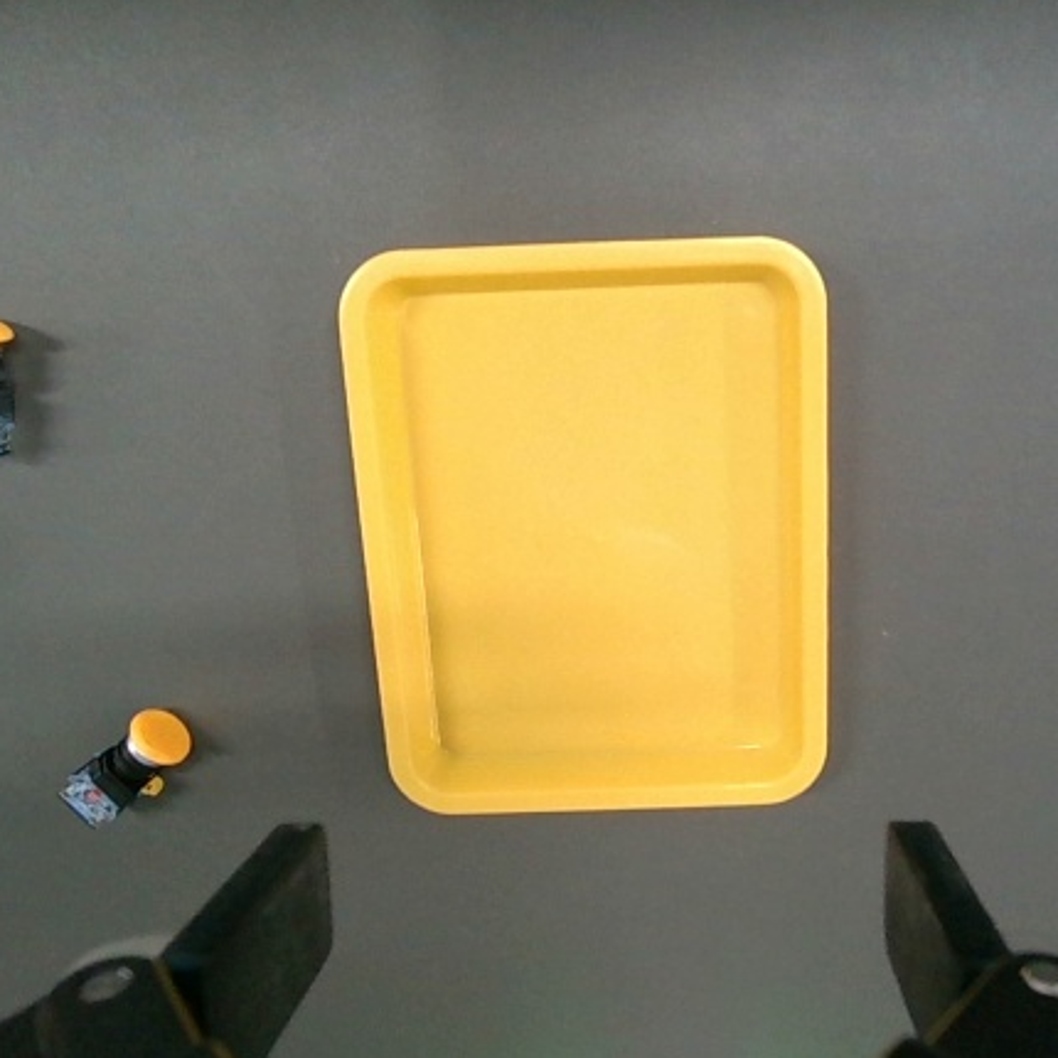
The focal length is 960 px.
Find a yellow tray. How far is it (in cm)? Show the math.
Position in the image: (586, 419)
Opposite edges: (580, 245), (598, 809)
Apparent size = √((598 - 580)² + (809 - 245)²) = 564 px
True size ≈ 33.5 cm
Depth = focal length · true size / apparent size = 960 · 33.5 / 564 = 57.0 cm
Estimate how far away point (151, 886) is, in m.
0.633
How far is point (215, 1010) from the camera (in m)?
0.114
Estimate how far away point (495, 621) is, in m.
0.587
